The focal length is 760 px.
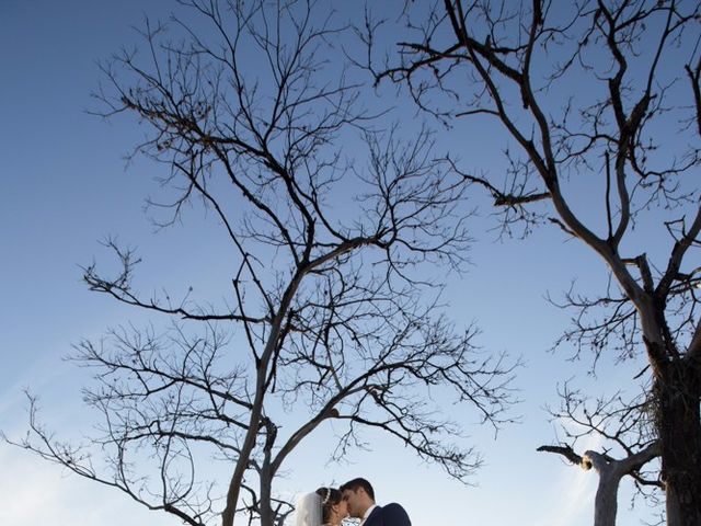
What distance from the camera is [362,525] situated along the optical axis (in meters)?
6.38

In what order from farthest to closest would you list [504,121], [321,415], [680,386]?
1. [321,415]
2. [504,121]
3. [680,386]

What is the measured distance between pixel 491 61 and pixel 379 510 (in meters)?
4.72

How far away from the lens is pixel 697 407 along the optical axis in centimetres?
676

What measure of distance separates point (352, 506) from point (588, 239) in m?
3.59

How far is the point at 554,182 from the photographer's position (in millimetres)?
7867

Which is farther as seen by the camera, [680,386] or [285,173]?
[285,173]

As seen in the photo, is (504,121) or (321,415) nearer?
(504,121)

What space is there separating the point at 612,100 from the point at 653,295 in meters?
2.26

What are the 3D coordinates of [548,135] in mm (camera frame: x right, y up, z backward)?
(2050, 1323, -7836)

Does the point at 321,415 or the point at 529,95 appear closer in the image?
the point at 529,95

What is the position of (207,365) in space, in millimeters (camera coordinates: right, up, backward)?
(-1950, -1397, -10312)

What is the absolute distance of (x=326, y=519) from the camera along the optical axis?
7414 mm

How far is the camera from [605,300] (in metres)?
8.79

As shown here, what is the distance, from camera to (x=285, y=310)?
8789 mm

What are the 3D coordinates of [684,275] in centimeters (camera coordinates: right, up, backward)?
(354, -13, -802)

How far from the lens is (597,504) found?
7.05 m

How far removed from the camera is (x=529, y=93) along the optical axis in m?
7.94

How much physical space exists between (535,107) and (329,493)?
177 inches

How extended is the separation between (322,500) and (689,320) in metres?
4.42

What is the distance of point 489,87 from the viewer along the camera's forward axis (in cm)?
796

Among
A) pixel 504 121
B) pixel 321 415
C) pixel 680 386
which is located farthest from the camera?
pixel 321 415

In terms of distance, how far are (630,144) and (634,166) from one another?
0.35 metres
